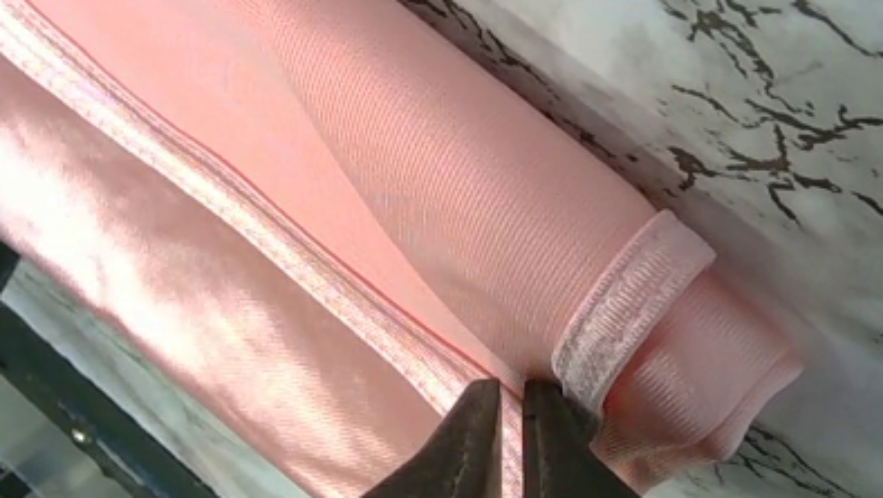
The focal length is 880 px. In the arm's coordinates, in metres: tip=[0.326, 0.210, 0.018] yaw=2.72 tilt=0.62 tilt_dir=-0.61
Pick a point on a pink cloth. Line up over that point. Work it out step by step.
Pink cloth: at (328, 223)
Where the gripper would land: (539, 374)
Offset right in the picture ≈ -0.039 m
Offset up in the picture ≈ 0.021 m
Picture right, in the arm's axes = (cos(yaw), sin(yaw)) = (cos(2.72), sin(2.72)) = (-0.912, 0.409)
Picture up, in the arm's axes = (-sin(yaw), cos(yaw)) = (-0.409, -0.912)
Move = offset right × picture right + offset up × picture up = -0.039 × (-0.912, 0.409) + 0.021 × (-0.409, -0.912) = (0.027, -0.035) m
Goal = tip + move = (0.326, 0.210) + (0.027, -0.035) = (0.353, 0.175) m
Length of the move = √(0.027² + (-0.035)²) = 0.044 m
Lined up before the move (within 0.02 m)? 0.044 ≥ 0.02, so no
